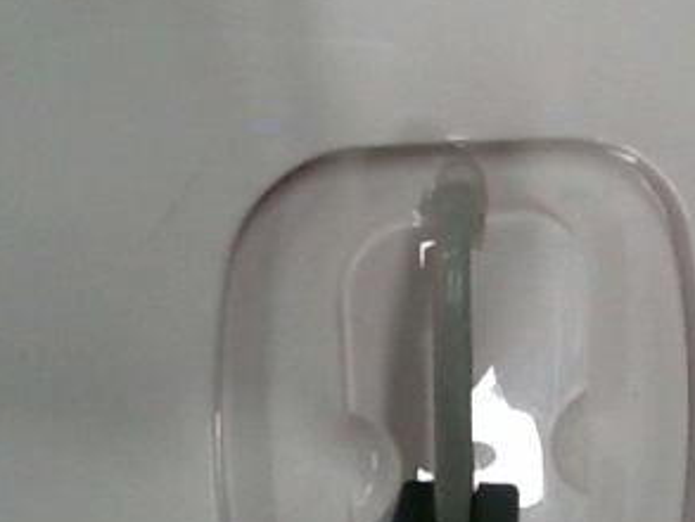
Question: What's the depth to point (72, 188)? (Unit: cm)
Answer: ~17.2 cm.

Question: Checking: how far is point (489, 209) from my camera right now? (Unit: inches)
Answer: ~6.8 in.

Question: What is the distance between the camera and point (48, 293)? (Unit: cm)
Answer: ~17.6 cm.

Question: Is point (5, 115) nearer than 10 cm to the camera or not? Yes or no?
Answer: No.

